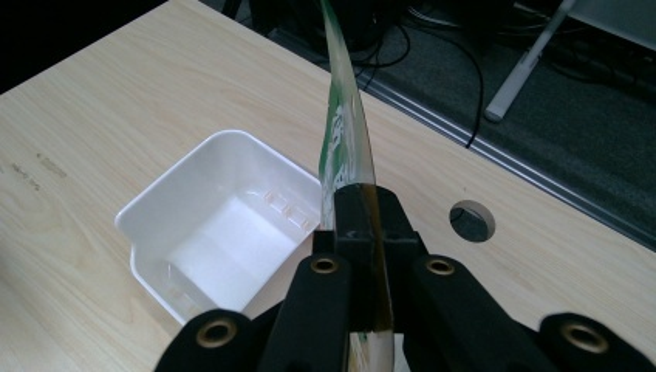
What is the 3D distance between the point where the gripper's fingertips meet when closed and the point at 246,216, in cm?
25.8

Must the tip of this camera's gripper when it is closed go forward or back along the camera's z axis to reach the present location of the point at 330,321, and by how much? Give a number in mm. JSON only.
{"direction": "back", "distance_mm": 56}

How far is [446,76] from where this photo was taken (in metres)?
1.461

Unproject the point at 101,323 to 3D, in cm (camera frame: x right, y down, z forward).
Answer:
(-20.2, 12.3, 29.8)

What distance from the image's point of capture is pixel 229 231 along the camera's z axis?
342 mm

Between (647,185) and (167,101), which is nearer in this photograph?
(167,101)

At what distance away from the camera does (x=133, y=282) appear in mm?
317

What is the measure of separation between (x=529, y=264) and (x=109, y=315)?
16.02 inches

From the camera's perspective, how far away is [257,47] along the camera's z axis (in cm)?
48.5

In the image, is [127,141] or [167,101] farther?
[167,101]

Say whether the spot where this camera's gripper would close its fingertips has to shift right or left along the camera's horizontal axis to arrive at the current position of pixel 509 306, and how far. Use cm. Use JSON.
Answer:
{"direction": "right", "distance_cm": 16.5}

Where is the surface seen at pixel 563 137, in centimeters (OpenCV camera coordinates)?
(93.4, -19.2, 132.0)

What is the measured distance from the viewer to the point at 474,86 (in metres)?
1.438

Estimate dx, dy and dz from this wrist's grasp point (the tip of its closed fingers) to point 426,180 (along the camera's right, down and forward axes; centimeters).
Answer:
(10.4, -1.2, 27.3)

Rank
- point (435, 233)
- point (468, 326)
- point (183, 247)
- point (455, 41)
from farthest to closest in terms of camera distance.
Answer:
point (455, 41) > point (435, 233) > point (183, 247) > point (468, 326)

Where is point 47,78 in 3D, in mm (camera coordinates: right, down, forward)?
(-369, -141, 440)

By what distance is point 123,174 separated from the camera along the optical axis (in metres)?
0.373

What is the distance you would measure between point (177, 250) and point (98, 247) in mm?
83

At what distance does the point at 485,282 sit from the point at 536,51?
1479mm

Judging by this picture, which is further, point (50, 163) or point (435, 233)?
point (50, 163)

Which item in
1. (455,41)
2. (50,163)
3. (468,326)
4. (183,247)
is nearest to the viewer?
(468,326)

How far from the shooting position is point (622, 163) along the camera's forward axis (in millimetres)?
1266

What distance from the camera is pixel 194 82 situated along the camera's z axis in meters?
0.446

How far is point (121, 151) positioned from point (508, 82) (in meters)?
1.465

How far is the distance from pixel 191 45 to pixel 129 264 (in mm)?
319

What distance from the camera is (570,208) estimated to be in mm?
374

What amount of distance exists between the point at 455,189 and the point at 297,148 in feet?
0.617
